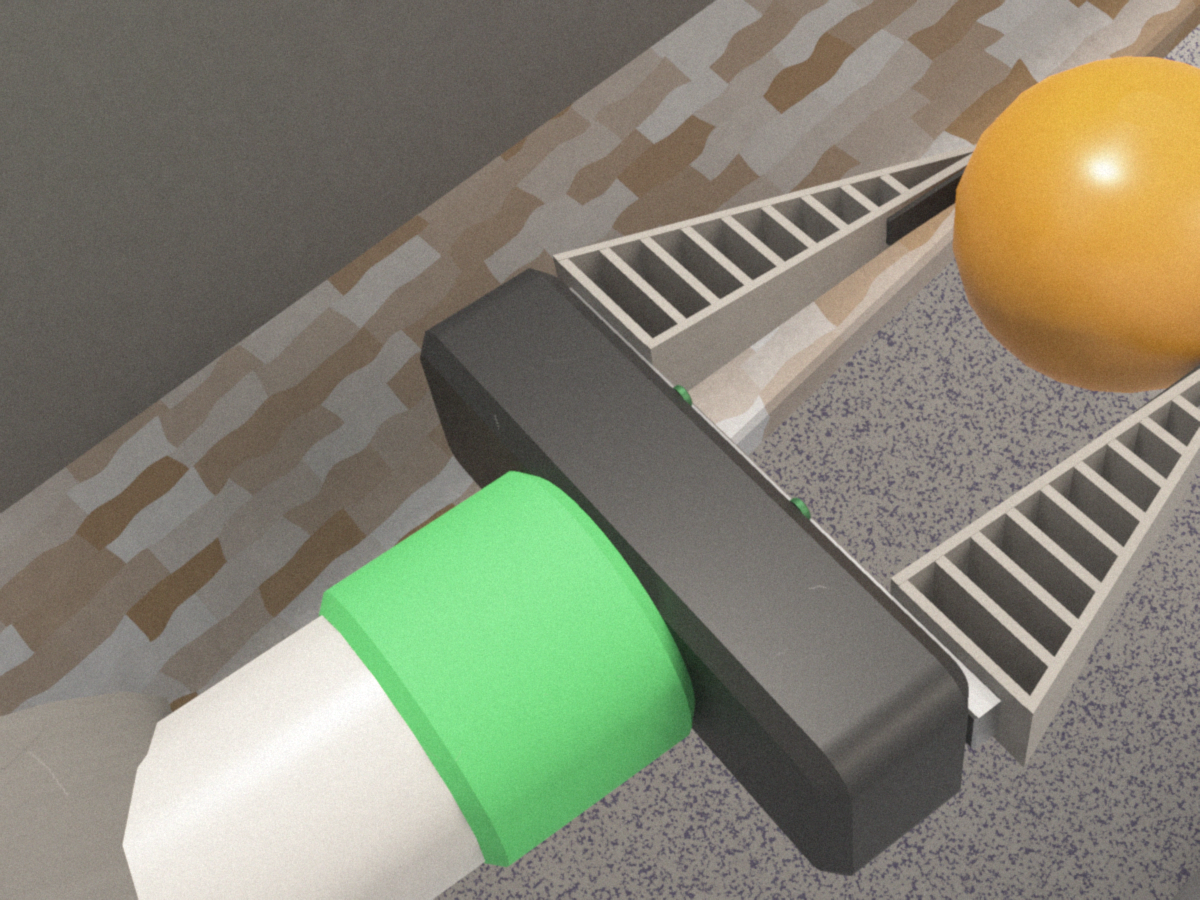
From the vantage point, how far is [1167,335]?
0.314 meters

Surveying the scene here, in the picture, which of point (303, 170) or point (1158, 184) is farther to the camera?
point (303, 170)

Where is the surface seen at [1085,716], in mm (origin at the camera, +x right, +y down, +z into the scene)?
(317, 174, 1089)

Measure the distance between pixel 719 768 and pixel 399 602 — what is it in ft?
2.717

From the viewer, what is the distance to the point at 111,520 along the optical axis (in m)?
0.430

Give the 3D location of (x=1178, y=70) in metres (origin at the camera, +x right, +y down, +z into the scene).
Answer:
(0.112, -0.073, 0.322)

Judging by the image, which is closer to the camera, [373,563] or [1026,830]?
[373,563]

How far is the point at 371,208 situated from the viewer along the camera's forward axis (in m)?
0.436

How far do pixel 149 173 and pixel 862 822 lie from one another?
0.201 meters

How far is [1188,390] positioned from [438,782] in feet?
0.515

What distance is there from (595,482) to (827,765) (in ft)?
0.221

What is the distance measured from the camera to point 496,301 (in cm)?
32.5

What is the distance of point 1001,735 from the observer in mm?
287

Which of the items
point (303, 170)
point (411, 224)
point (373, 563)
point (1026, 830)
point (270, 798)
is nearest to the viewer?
point (270, 798)

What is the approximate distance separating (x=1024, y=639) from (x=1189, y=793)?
0.873 m

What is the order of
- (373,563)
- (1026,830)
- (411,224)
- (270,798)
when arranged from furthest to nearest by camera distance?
(1026,830) → (411,224) → (373,563) → (270,798)

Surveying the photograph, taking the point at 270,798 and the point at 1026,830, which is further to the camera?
the point at 1026,830

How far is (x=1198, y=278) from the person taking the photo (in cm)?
30.7

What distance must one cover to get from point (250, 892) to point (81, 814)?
0.094ft

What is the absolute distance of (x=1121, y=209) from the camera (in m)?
0.306

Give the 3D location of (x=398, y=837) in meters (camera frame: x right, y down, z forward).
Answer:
(-0.032, 0.062, 0.269)

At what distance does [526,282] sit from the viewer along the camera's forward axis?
32.7 cm

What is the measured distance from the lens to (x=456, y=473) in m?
0.434
